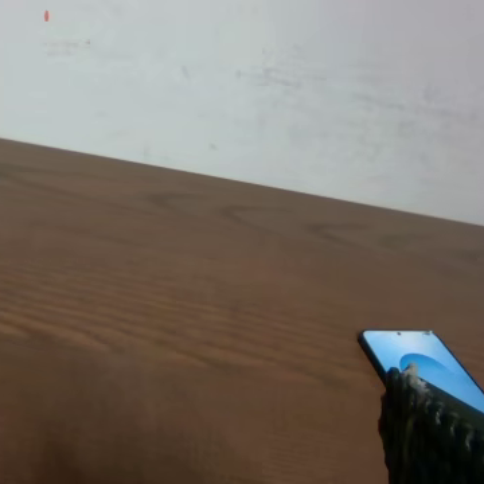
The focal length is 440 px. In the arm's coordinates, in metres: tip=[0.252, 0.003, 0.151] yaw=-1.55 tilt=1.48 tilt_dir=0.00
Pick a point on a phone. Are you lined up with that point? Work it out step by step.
Phone: pixel (395, 348)
Spot straight below the gripper: below the image
Error right in the image ≈ 0.205 m
Error up in the image ≈ 0.195 m
Image right, in the arm's axes = (cos(yaw), sin(yaw)) = (cos(-1.55), sin(-1.55)) = (0.021, -1.000)
Image up, in the arm's axes = (-sin(yaw), cos(yaw)) = (1.000, 0.021)
Move = error right × image right + error up × image up = 0.205 × (0.021, -1.000) + 0.195 × (1.000, 0.021) = (0.199, -0.201) m
New position = tip + move = (0.252, 0.003) + (0.199, -0.201) = (0.451, -0.198) m
Distance to move = √(0.199² + (-0.201)²) = 0.283 m
Lined up (within 0.02 m)? 0.283 ≥ 0.02, so no
